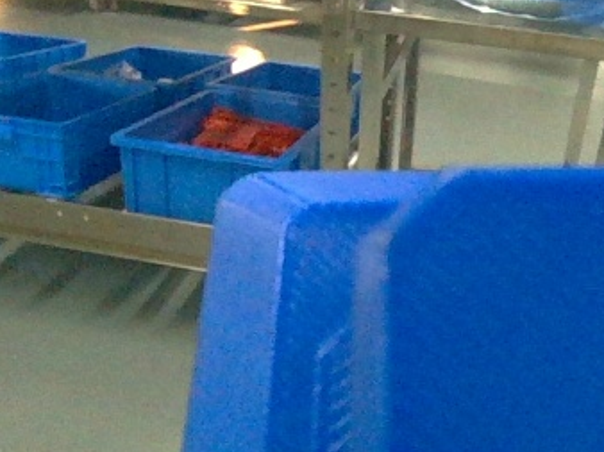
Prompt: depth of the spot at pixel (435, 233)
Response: approx. 61mm

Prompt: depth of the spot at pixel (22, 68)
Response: approx. 2177mm

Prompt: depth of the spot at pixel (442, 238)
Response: approx. 61mm

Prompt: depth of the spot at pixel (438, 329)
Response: approx. 59mm

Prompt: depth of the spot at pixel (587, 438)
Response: approx. 58mm

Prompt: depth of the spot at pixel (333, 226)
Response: approx. 79mm

